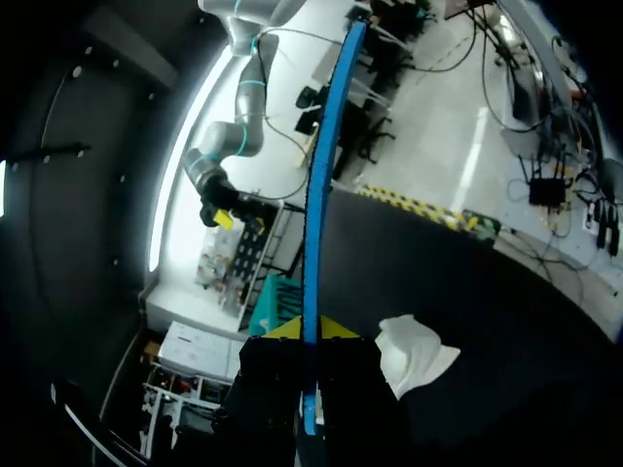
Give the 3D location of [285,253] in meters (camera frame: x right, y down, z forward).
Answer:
(-0.459, 0.234, 3.402)

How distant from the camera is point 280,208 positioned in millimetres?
2694

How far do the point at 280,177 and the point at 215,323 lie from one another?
2667 mm

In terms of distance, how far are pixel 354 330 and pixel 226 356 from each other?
3105 mm

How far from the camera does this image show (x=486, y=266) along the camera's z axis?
201 millimetres

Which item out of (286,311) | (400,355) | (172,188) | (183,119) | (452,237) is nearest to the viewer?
(400,355)

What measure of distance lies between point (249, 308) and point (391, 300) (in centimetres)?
348.3

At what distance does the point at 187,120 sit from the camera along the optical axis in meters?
2.06

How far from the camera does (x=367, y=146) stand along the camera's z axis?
226.6cm

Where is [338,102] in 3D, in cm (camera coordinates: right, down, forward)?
(1.0, -5.6, 7.1)

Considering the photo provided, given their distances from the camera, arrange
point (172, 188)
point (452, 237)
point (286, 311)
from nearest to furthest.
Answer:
point (452, 237)
point (286, 311)
point (172, 188)

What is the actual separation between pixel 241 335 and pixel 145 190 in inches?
113.37

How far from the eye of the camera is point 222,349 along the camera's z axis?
2.72 meters

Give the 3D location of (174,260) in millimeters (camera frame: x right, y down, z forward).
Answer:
(-2462, 371, 3048)

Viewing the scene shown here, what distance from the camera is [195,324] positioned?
286.7 centimetres

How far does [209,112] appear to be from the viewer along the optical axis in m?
2.37

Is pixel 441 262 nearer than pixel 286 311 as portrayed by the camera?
Yes

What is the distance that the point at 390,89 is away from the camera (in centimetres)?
229.4

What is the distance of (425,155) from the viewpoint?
1.42 metres

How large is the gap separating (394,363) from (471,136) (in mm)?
1528

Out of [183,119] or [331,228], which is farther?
[183,119]

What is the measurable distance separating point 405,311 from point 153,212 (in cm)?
321.3

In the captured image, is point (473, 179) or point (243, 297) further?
point (243, 297)
